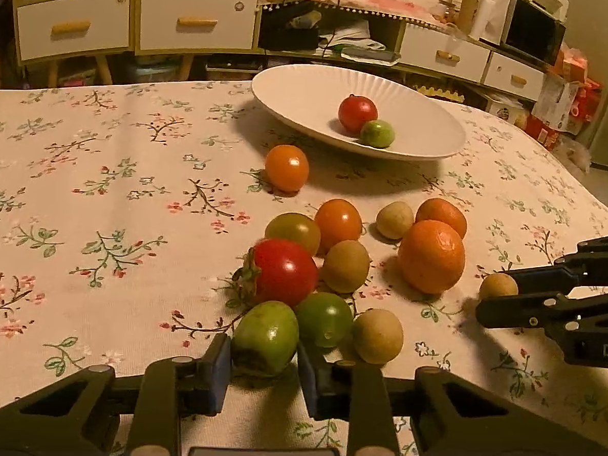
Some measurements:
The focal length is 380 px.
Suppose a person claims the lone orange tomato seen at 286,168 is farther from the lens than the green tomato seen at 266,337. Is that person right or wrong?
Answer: Right.
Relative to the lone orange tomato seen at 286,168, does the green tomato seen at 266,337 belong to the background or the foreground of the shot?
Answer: The foreground.
